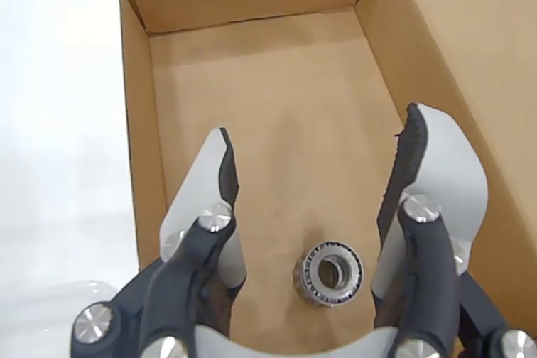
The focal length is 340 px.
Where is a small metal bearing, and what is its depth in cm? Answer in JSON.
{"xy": [327, 274], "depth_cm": 21.5}
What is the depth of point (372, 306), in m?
0.223
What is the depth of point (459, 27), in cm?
24.6
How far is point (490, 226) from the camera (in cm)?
21.1
